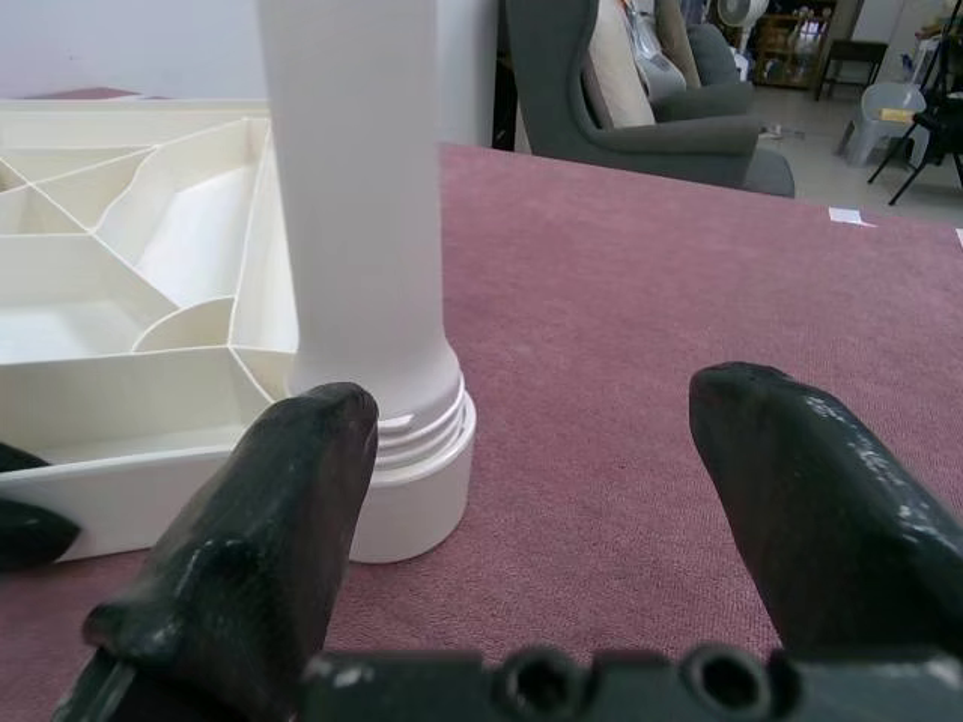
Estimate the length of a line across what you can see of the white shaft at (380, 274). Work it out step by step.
Real size ~ 3.4 cm
Endpoints: (294, 283), (440, 269)
Size in pixels = sqrt((440 - 294)**2 + (283 - 269)**2) = 147 px
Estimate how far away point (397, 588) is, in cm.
16.5
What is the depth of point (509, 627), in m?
0.155
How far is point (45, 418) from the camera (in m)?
0.189
